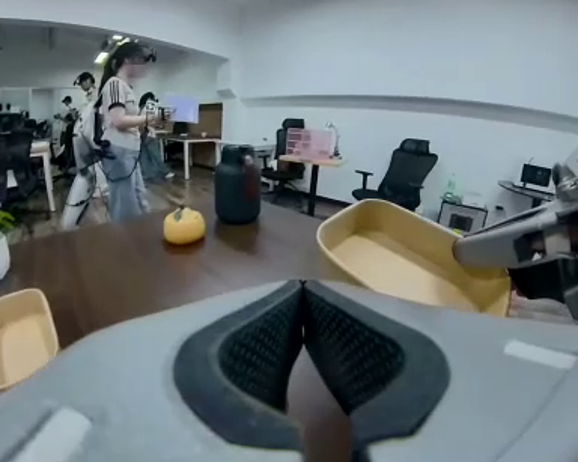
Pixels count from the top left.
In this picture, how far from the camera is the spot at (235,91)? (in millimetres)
3170
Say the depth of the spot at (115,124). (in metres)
1.074
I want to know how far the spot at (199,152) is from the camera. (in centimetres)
451.4
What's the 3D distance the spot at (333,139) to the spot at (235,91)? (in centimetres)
216.7
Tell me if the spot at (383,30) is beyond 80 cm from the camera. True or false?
True
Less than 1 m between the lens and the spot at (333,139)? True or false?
False
